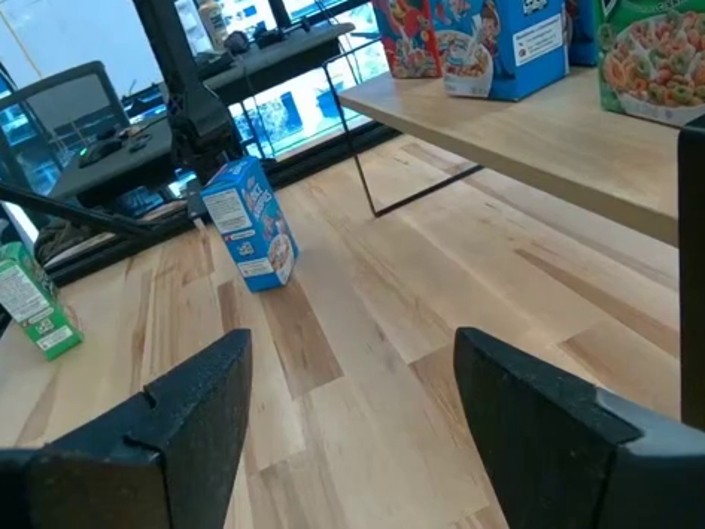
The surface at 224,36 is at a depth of 143 cm.
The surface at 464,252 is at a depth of 46 cm.
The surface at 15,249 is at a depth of 51 cm.
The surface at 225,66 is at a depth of 114 cm.
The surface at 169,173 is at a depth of 108 cm.
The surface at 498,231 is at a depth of 47 cm.
